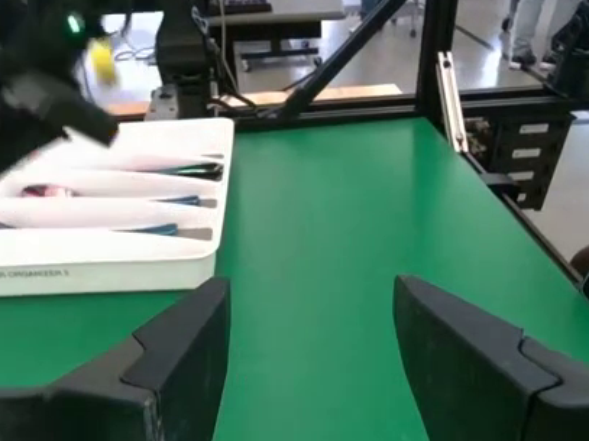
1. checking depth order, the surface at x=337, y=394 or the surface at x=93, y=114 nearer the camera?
The surface at x=93, y=114 is nearer the lens.
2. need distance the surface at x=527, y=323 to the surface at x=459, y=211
Looks like 166mm.
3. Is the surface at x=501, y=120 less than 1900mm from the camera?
yes
